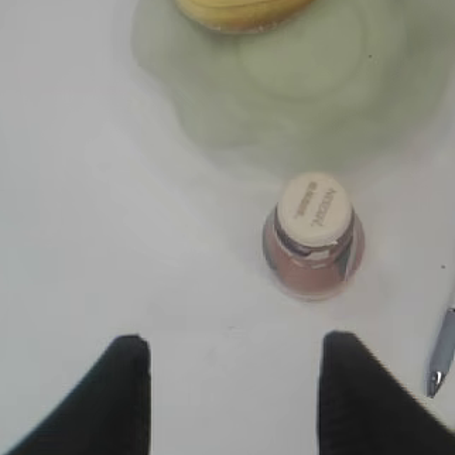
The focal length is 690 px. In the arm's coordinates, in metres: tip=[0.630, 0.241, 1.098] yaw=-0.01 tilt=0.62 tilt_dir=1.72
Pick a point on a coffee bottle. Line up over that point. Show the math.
Coffee bottle: at (315, 238)
Going straight down, the gripper lands at: (283, 375)
Gap right in the picture ≈ 0.018 m
Gap up in the picture ≈ 0.058 m
Picture right, in the arm's axes = (cos(yaw), sin(yaw)) = (cos(-0.01), sin(-0.01)) = (1.000, -0.010)
Picture up, in the arm's axes = (-sin(yaw), cos(yaw)) = (0.010, 1.000)
Move = gap right · picture right + gap up · picture up = 0.018 · (1.000, -0.010) + 0.058 · (0.010, 1.000) = (0.019, 0.058) m
Goal = tip + move = (0.630, 0.241) + (0.019, 0.058) = (0.649, 0.299) m
Distance to move = √(0.019² + 0.058²) = 0.061 m
Already lined up (within 0.02 m)? 0.061 ≥ 0.02, so no
